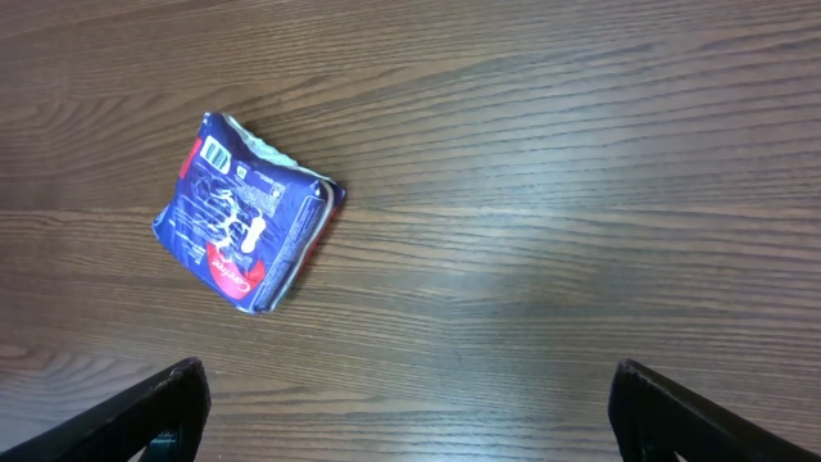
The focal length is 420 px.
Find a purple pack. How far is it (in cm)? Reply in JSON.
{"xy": [240, 223], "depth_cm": 33.3}
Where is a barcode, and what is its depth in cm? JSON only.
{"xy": [214, 153], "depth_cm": 33.7}
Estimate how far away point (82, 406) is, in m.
0.462
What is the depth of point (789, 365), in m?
0.278
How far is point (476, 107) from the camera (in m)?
0.339
